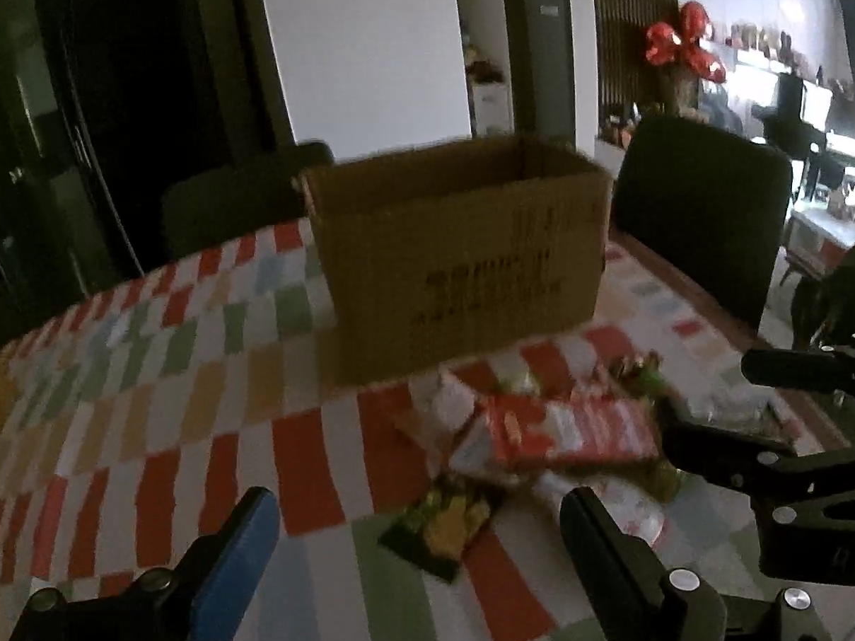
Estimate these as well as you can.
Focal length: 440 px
The true length of the dark bar wrapper @ (433, 530), not its pixel size, is 6.1 centimeters.
Of the dark bar wrapper @ (433, 530) and the brown cardboard box @ (469, 246), the one in front from the camera's view is the dark bar wrapper.
The depth at the red snack packet @ (532, 431) is 26.9 centimeters.
